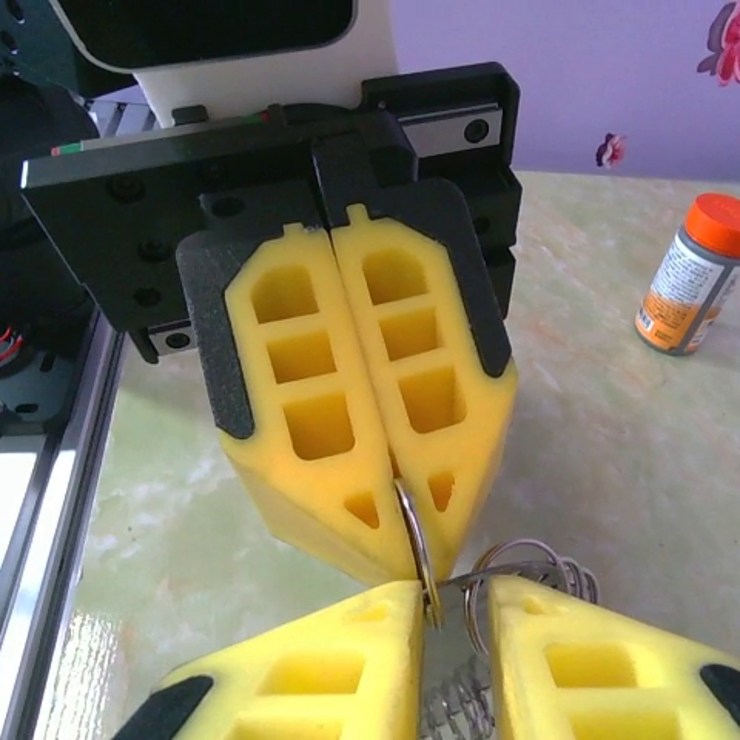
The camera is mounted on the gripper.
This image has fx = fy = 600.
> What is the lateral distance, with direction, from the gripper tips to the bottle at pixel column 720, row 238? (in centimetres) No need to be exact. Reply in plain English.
Just about 17 centimeters right.
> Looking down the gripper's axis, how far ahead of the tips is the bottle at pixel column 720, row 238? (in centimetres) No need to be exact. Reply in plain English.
About 31 centimeters, forward only.
